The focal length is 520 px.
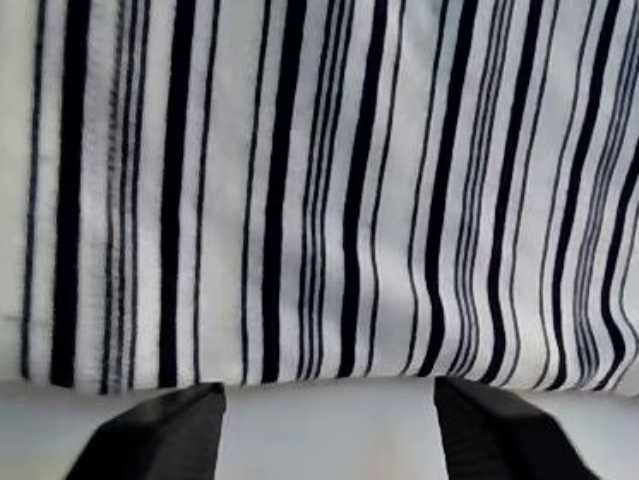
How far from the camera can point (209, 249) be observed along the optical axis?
0.110 meters

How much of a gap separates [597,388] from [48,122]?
0.151 metres

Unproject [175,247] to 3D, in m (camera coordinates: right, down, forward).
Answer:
(-0.029, 0.002, 0.108)

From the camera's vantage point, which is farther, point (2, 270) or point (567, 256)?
point (567, 256)

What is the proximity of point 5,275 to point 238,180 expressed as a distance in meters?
0.047

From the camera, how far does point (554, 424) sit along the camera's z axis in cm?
6.8

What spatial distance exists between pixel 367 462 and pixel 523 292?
2.38 inches

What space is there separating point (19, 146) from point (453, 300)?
3.73 inches

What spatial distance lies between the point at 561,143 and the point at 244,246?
8.7 centimetres

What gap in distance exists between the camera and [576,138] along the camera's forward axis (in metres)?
0.140

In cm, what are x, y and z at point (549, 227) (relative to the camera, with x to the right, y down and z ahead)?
(6.2, -0.3, 13.9)

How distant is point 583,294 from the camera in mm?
141

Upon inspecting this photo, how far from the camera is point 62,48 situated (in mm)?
103

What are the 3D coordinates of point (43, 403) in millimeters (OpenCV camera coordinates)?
(-55, 32, 103)

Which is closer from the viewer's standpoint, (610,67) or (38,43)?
(38,43)

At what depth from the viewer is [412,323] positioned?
0.120 metres

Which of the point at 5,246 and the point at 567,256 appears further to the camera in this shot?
the point at 567,256

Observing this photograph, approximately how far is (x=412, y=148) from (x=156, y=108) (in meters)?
0.056

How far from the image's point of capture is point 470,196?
0.430 feet

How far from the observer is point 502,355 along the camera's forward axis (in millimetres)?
127

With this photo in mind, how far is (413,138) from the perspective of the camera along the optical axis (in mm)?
125
